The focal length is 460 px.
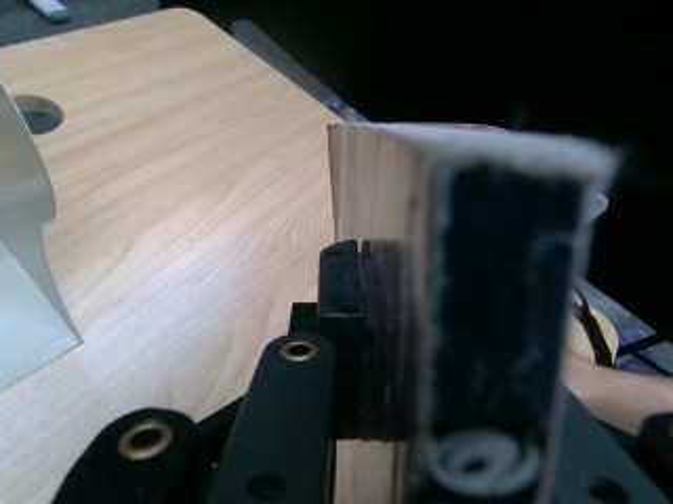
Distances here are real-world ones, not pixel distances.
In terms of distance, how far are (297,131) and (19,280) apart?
11.19 inches

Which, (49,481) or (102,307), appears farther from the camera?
(102,307)

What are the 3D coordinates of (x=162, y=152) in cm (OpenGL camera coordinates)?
(-15.1, 8.7, -39.2)

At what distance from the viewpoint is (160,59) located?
46.6cm

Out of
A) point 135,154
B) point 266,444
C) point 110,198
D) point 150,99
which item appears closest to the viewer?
point 266,444

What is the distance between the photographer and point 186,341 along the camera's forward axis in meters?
0.300

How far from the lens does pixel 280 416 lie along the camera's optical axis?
6.2cm

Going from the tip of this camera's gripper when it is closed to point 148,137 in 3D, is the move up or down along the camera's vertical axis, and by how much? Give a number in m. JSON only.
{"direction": "up", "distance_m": 0.108}

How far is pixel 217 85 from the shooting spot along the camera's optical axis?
472 mm

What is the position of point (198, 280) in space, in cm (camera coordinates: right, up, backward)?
(-10.0, -2.1, -33.0)

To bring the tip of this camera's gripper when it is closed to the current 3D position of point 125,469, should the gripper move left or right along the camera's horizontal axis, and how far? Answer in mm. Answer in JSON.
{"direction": "left", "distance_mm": 34}

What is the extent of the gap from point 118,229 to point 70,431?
5.67 inches

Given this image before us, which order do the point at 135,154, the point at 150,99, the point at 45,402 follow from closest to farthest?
the point at 45,402
the point at 135,154
the point at 150,99

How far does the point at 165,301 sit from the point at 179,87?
24.5cm

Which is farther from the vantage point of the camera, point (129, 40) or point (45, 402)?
point (129, 40)

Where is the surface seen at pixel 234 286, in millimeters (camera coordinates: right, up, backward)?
(-76, -26, -337)

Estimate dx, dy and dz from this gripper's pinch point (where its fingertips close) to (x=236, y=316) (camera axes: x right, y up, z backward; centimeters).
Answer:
(-7.9, -3.8, -21.0)

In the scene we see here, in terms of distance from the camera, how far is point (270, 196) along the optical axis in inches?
15.88

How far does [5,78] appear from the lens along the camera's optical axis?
0.383 meters

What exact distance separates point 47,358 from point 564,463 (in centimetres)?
29.1

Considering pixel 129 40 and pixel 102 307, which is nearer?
pixel 102 307

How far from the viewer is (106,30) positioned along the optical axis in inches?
18.30

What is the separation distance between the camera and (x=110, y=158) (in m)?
0.369

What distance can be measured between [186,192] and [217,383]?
16.5cm

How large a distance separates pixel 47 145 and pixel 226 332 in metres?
0.212

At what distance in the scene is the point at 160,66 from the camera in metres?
0.459

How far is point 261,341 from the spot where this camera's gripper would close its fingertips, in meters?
0.221
